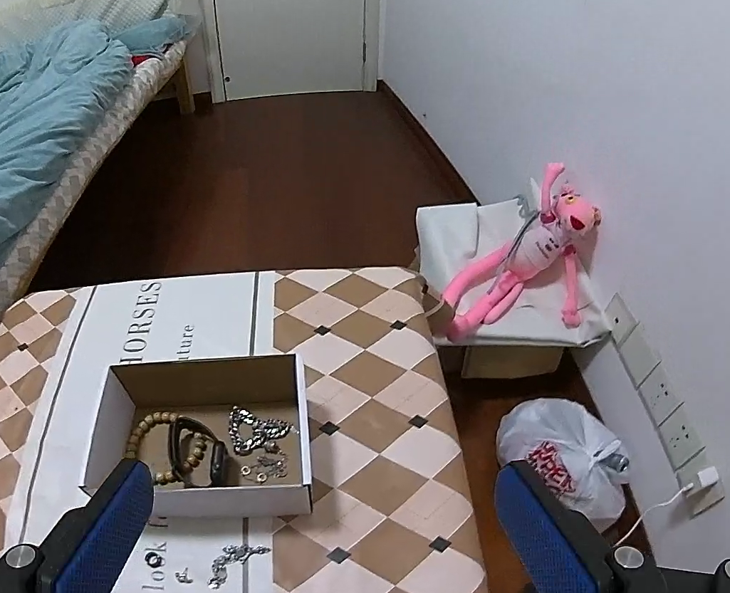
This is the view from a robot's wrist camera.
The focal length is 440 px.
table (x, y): x=384, y=426
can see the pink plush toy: yes
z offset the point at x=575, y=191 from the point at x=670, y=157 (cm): 29
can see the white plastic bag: yes
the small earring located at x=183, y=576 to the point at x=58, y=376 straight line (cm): 28
